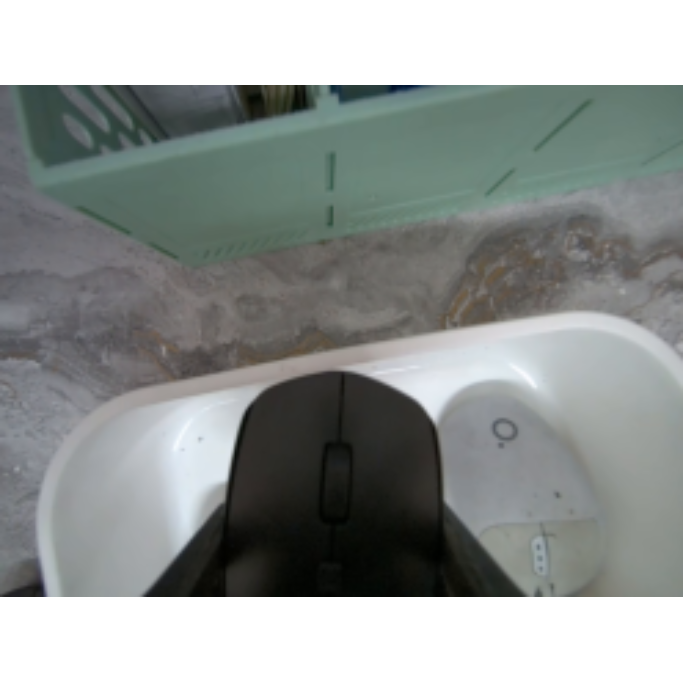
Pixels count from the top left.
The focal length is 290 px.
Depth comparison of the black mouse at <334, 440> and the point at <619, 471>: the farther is the point at <619, 471>.
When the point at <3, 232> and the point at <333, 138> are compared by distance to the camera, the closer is the point at <333, 138>.
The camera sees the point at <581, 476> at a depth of 5.6 in.
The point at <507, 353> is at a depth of 6.2 in.
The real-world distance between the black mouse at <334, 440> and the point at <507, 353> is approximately 4.9 in.
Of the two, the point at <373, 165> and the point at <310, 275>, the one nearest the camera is the point at <373, 165>.
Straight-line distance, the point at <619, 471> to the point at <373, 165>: 6.1 in.
